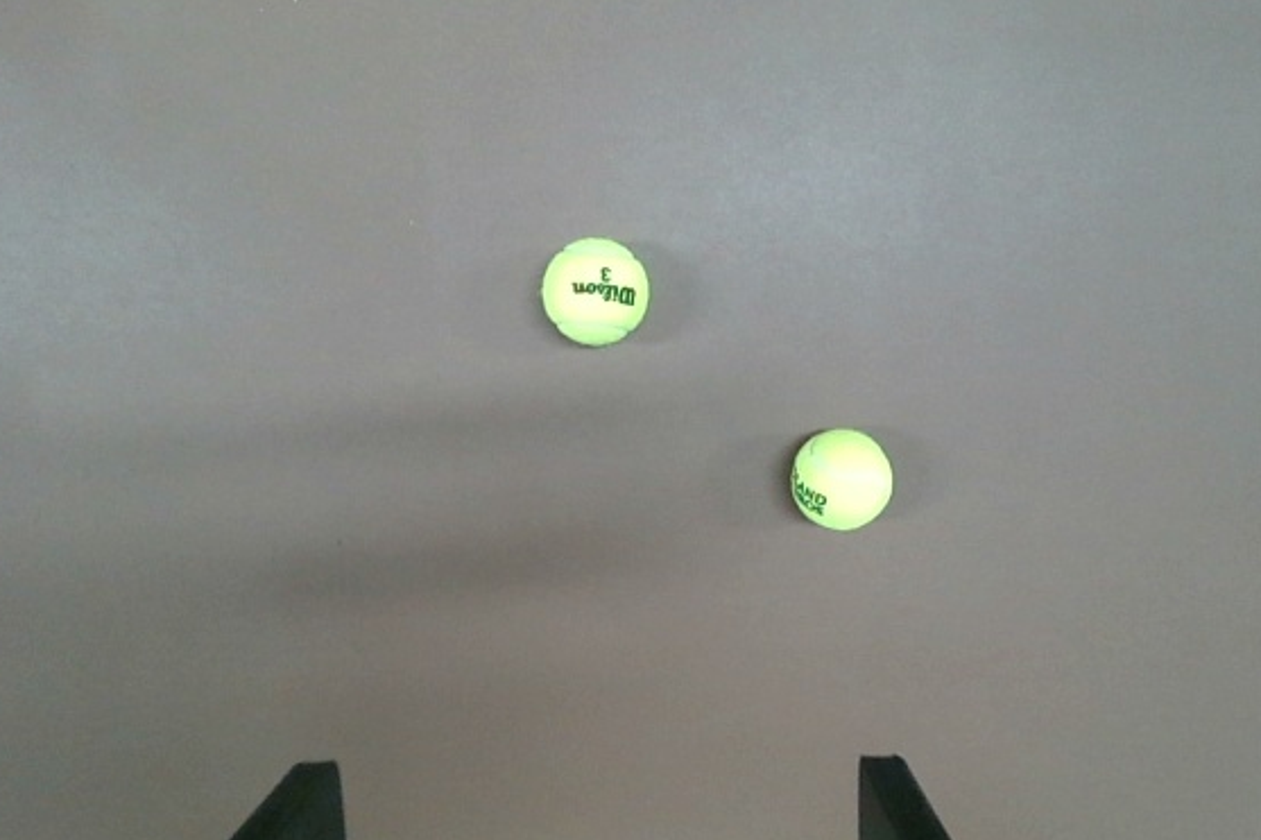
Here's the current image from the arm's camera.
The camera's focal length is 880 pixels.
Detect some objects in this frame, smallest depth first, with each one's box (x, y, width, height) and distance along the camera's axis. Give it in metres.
1. yellow tennis ball: [541, 238, 109, 108]; 0.542 m
2. yellow tennis ball: [790, 428, 104, 102]; 0.569 m

